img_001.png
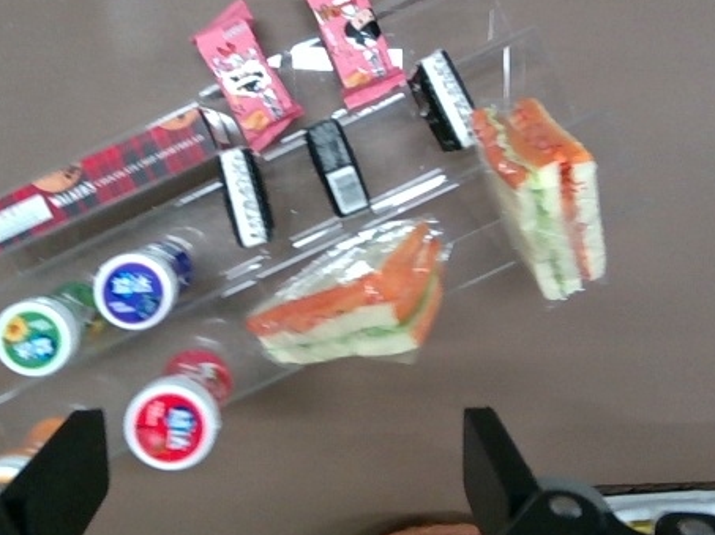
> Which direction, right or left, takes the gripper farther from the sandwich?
left
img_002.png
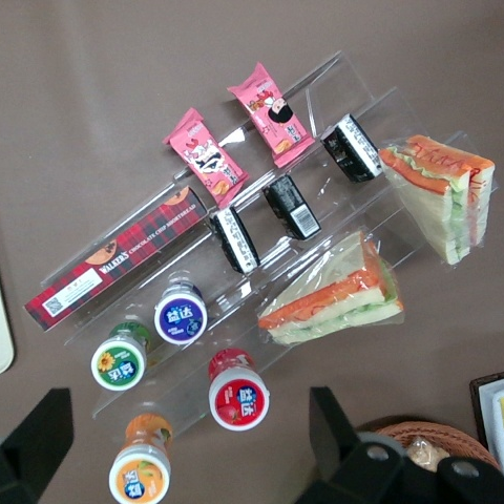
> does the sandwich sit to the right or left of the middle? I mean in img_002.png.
right
